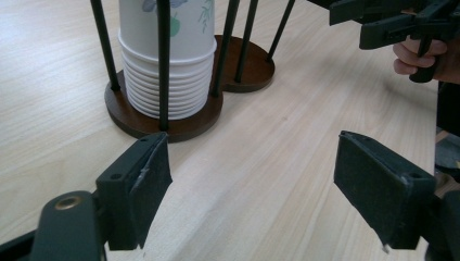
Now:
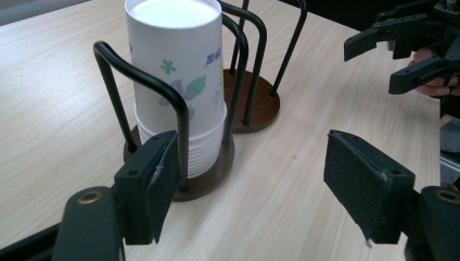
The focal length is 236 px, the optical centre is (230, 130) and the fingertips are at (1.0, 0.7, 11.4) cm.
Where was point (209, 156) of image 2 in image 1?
[195, 98]
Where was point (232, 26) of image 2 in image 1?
out of view
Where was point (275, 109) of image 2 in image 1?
[268, 73]
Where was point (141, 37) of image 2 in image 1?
out of view
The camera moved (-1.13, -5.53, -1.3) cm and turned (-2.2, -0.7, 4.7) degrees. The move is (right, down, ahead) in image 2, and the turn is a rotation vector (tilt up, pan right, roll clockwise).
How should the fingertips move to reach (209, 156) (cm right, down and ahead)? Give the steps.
In image 1: (195, 98)
Lens distortion: small
With the camera's turn undone = (195, 98) rotated by (2.2, 0.7, -4.7) degrees = (195, 92)
Disparity in y = 92 − 156 = -64 px
Pixels from centre = 92 − 130 = -38 px
Depth = (focal length × move down − pixels from centre × move ahead) ÷ disparity = (236 × (-5.53) − (-38) × (-1.3)) ÷ (-64) = (-1305.08 − 49.4) ÷ (-64) = -1354.48 ÷ (-64) = 21.2 cm
Right of the camera = (x − centre x) × depth ÷ focal length = (209 − 230) × 21.2 ÷ 236 = -1.9 cm
Down from the camera = (y − centre y) × depth ÷ focal length = (156 − 130) × 21.2 ÷ 236 = 2.3 cm
From the fingertips = (right, down, depth) − fingertips = (-1.9, 2.3, 21.2) − (1.0, 0.7, 11.4) = (-2.9, 1.6, 9.8) cm
Between the fingers? no
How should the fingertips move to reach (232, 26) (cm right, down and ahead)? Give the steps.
In image 1: out of view, so can't triangulate
Depth ≈ 16.2 cm
Right of the camera = (x − centre x) × depth ÷ focal length = (232 − 230) × 16.2 ÷ 236 = 0.1 cm
Down from the camera = (y − centre y) × depth ÷ focal length = (26 − 130) × 16.2 ÷ 236 = -7.1 cm
From the fingertips = (right, down, depth) − fingertips = (0.1, -7.1, 16.2) − (1.0, 0.7, 11.4) = (-0.9, -7.8, 4.8) cm
Between the fingers? no
